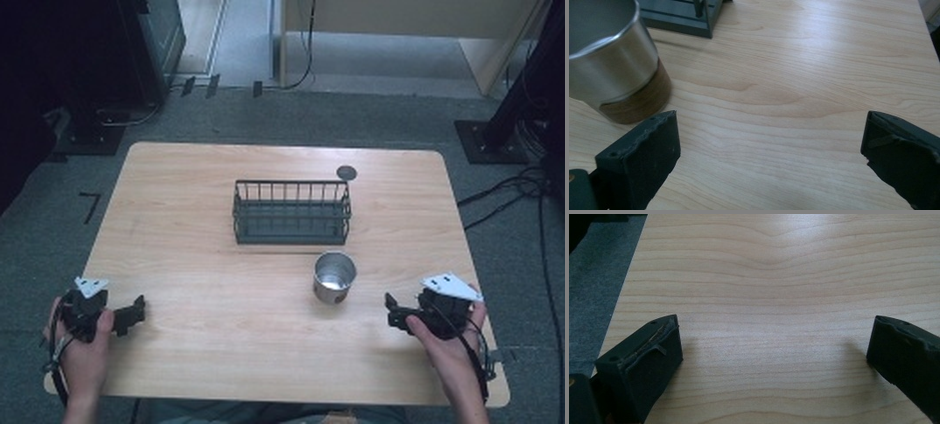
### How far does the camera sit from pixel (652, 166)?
6.8 cm

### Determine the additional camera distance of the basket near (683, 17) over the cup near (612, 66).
11.8 cm

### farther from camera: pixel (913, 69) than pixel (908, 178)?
Yes

